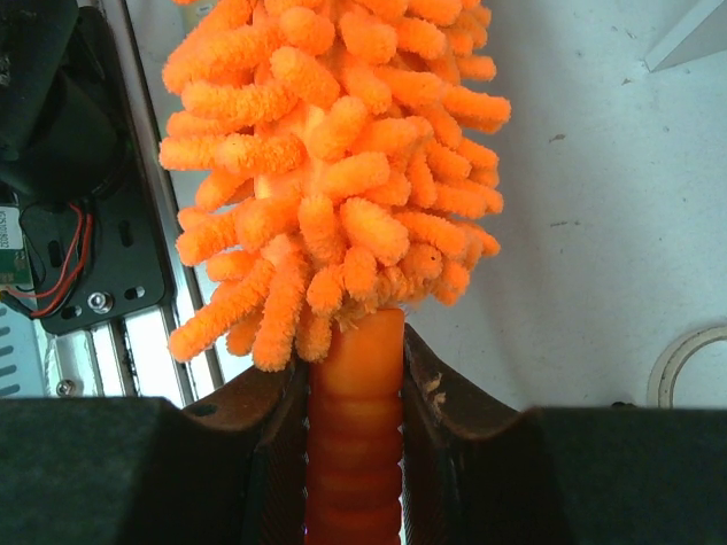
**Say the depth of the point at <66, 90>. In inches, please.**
8.4 in

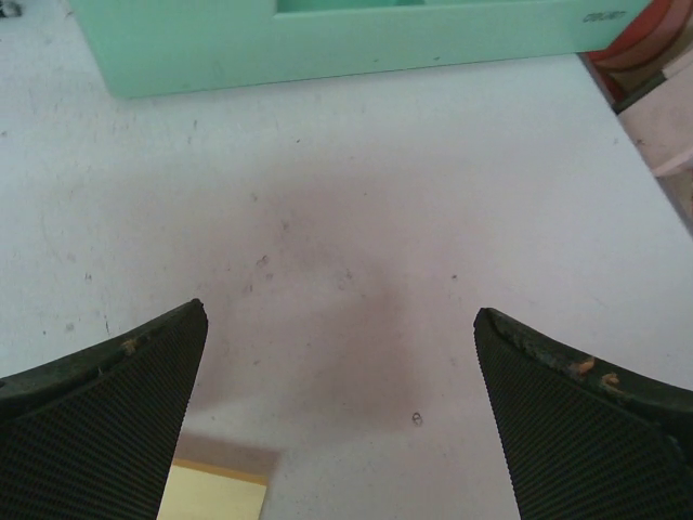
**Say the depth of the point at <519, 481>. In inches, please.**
4.4 in

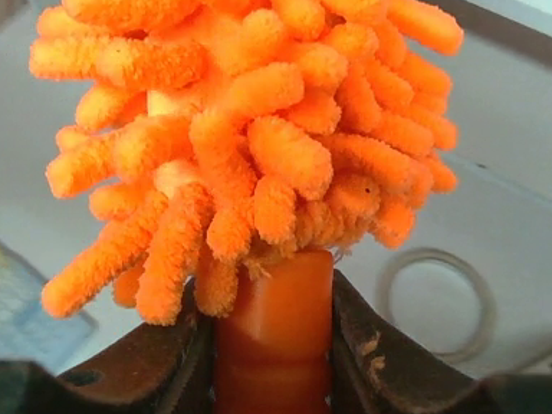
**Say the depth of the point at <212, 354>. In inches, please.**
3.9 in

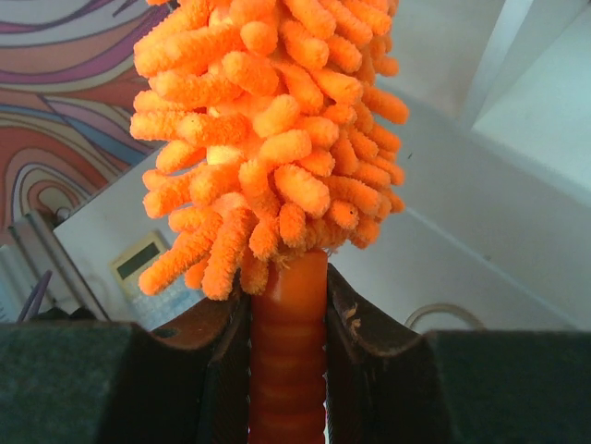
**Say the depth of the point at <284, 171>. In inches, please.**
3.6 in

